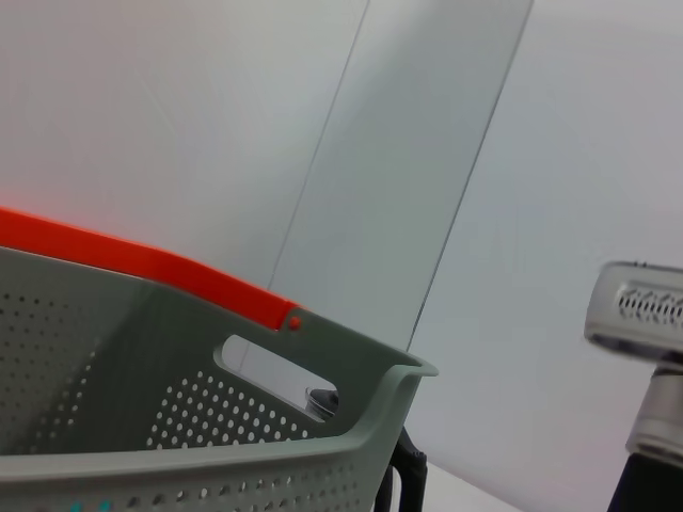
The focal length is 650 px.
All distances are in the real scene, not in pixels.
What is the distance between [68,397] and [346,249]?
0.355 meters

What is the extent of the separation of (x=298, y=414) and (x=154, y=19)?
0.938 ft

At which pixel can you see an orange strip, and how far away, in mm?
(140, 261), 475 mm

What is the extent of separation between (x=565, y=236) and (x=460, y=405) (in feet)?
0.906

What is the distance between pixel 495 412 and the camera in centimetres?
90.0

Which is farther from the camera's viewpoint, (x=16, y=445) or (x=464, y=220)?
(x=464, y=220)

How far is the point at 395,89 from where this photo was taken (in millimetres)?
711

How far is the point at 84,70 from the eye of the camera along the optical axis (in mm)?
422

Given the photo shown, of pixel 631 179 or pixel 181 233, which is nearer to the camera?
pixel 181 233

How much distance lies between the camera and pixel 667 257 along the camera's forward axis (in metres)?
0.821

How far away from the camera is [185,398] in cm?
47.1

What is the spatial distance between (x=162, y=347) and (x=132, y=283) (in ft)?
0.170

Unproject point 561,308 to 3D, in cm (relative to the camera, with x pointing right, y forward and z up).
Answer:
(30.3, 87.2, -6.4)

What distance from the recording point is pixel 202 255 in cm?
55.3

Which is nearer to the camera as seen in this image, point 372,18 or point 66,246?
point 66,246

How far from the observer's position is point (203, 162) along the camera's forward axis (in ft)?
1.717

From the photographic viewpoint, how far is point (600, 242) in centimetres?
85.6

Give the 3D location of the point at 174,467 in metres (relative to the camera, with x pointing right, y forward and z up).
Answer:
(-0.050, 0.203, -0.064)
